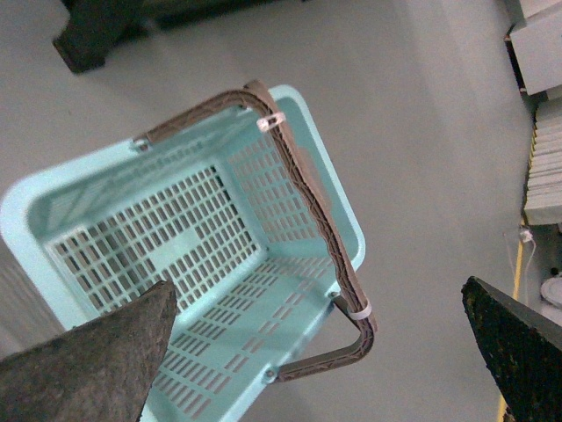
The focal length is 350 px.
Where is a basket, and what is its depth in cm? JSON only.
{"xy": [223, 206], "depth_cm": 60.1}
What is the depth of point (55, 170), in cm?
27.0
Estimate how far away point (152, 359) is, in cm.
9.0
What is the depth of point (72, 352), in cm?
7.2
